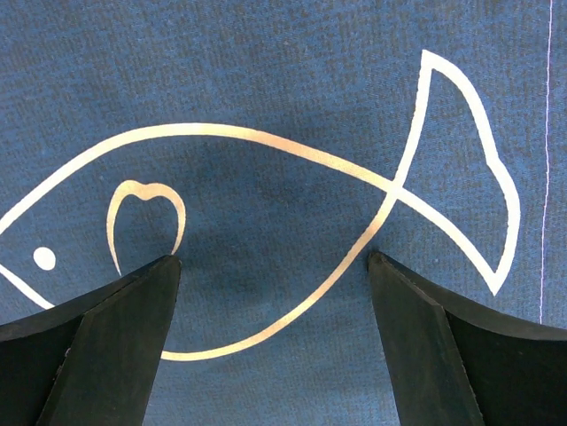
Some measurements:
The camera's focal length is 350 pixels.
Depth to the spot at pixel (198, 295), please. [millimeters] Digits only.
159

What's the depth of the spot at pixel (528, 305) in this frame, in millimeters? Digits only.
154

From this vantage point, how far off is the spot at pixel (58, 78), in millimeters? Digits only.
133

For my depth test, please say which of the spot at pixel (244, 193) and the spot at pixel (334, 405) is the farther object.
spot at pixel (334, 405)

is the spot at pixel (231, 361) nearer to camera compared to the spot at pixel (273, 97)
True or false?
false

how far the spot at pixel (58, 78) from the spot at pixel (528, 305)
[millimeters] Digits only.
218

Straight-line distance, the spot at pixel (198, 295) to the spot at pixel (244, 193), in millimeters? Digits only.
54

